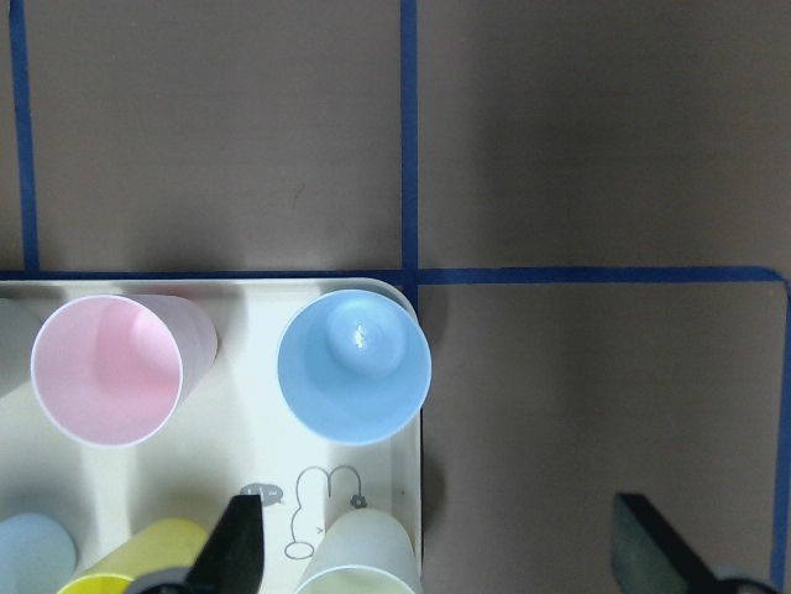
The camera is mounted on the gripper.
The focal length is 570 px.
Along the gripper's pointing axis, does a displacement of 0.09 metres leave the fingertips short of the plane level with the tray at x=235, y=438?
yep
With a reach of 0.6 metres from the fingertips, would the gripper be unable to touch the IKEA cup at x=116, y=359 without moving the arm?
nope
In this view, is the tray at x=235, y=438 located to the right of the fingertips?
nope
